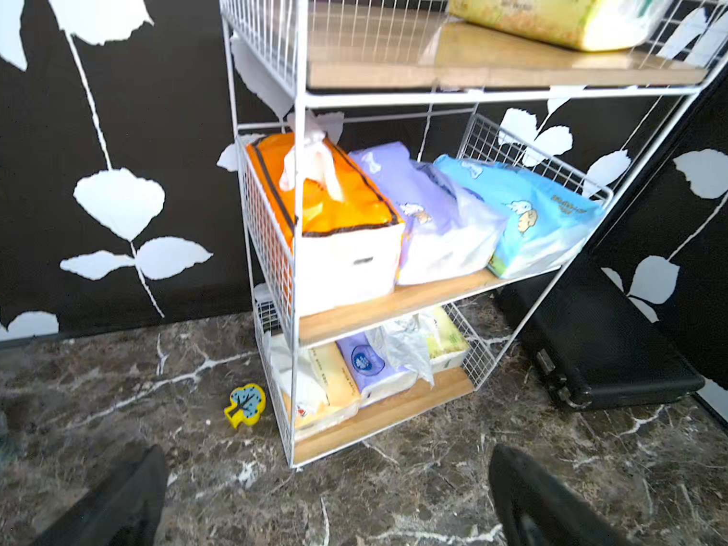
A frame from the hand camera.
Prompt: You're trying to reach the lilac pack at pixel column 455, row 229. Move left or right? Use a full sentence.
Response: Measured against the claw, the lilac pack at pixel column 455, row 229 lies right.

Prompt: From the wrist camera view, how far is the blue pack at pixel column 554, row 217 from the fingertips? Use a full sentence.
Response: Measured from the fingertips, the blue pack at pixel column 554, row 217 is 289 millimeters away.

Prompt: Depth reading at the lilac pack at pixel column 455, row 229? Use a full sentence.
Response: Along the camera's viewing axis, the lilac pack at pixel column 455, row 229 is 257 millimeters out.

